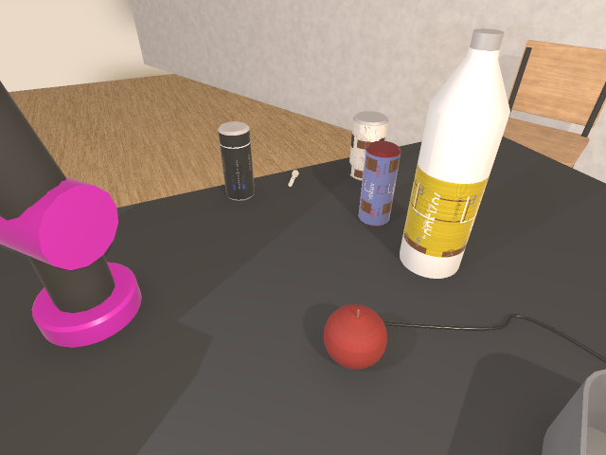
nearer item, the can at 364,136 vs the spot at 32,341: the spot at 32,341
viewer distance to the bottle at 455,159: 442 mm
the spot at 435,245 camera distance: 516 mm
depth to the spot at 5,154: 325 mm
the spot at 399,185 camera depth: 760 mm
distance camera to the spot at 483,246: 607 mm
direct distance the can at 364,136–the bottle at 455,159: 293 mm
